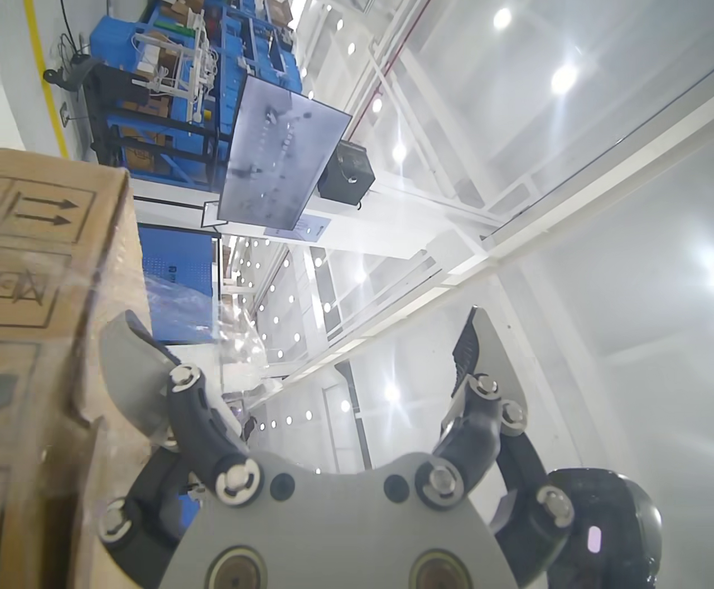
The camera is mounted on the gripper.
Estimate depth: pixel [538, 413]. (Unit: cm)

about 434.3 cm

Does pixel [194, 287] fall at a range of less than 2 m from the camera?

nope

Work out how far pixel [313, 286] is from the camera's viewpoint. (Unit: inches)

about 255.1 in

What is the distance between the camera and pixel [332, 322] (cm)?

about 655.8 cm

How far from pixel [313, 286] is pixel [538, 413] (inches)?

about 198.6 in

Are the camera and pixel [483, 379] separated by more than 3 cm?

yep

